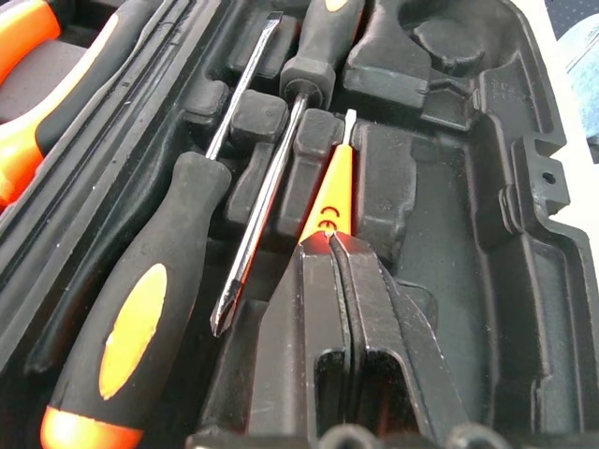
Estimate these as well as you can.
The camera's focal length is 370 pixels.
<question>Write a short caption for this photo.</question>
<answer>Black and orange hand tools lie in a black molded case, with a gripper reaching in.</answer>
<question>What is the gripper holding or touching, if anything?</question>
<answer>Possibly the end of the slim orange tool; it's unclear whether it's gripped.</answer>
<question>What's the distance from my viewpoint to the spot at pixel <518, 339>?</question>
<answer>0.108 m</answer>
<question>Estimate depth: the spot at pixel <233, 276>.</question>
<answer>0.101 m</answer>
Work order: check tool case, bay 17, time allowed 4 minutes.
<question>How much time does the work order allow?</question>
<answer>The work order allows 4 minutes.</answer>
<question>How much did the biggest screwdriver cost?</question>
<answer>I can't tell what it cost from the photo.</answer>
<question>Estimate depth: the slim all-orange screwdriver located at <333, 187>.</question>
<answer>0.117 m</answer>
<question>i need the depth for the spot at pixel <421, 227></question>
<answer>0.136 m</answer>
